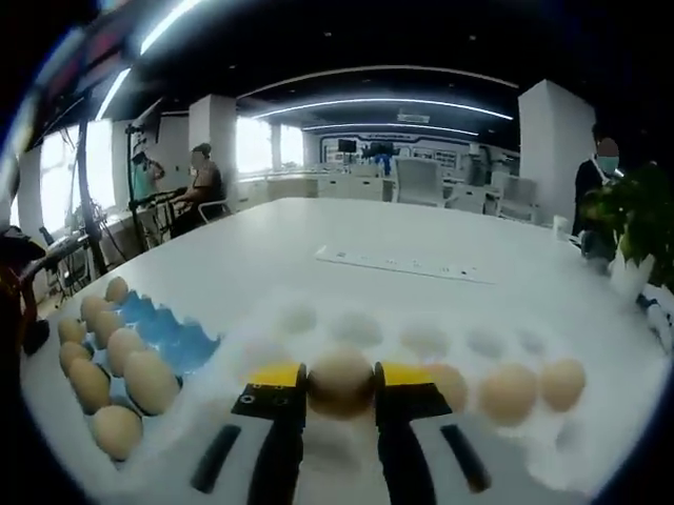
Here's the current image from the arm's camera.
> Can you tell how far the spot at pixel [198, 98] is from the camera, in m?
2.74 metres
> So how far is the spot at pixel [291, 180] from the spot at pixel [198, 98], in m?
2.78 metres
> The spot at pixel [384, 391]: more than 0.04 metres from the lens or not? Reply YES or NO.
YES
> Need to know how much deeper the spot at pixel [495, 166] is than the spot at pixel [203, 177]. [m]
3.48 metres
